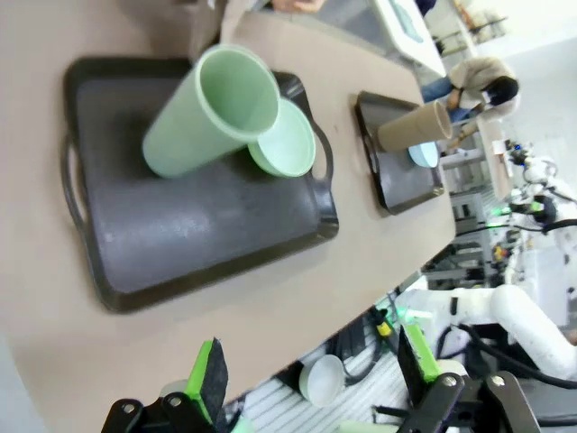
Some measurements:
is pixel (68, 69) more distant from the lens than pixel (471, 225)
no

is pixel (117, 173) more distant from the lens than pixel (278, 290)
no

is pixel (125, 225) more distant from the lens than the taupe table located at (297, 306)
no

